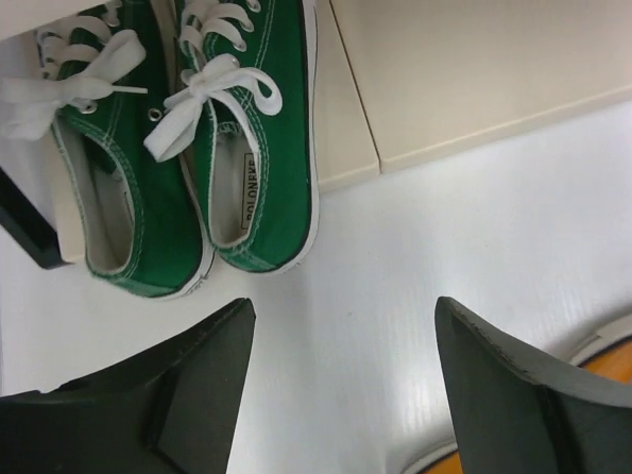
Trimming one side off the image so that the beige board at (456, 74) stays in, which side goes, the left or right? left
From the camera's viewpoint, would 'go right of the green shoe at (243, 108)' be a good hint for finding the orange shoe at (630, 351)? yes
If the green shoe at (243, 108) were shoved sideways into the orange shoe at (630, 351), which side of the green shoe at (243, 108) would take the hit, left or right, as the camera sees it? right
After a quarter turn clockwise of the image, which of the orange shoe at (630, 351) or the green shoe at (243, 108) lies closer to the left edge? the orange shoe
Sliding a ruler held flat across the picture from its bottom edge upward, which of the green shoe at (243, 108) or the orange shoe at (630, 351) does the ruler reach first? the orange shoe
In a selfie-style mirrored version of this photo, is the beige board at (456, 74) on the left side? yes
